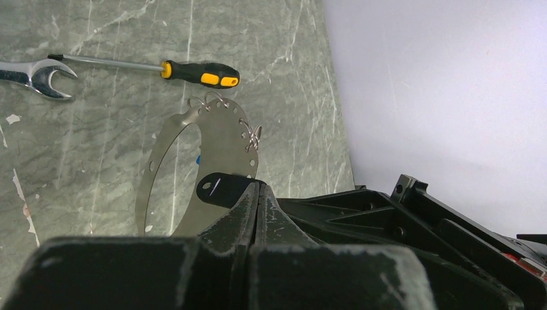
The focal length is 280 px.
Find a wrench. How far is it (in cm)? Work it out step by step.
Location: (31, 74)
Edge pixels: (32, 90), (41, 60)
Span in pixels = sqrt((41 - 32)^2 + (90 - 60)^2) = 31 px
Physical span: about 2.5 cm
Distance from the camera = focal length * physical span / span in pixels = 280 * 2.5 / 31 = 22.6 cm
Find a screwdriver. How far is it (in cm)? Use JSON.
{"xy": [213, 74], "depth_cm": 33.1}
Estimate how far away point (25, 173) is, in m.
0.210
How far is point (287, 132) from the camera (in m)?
0.484
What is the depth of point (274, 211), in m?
0.102
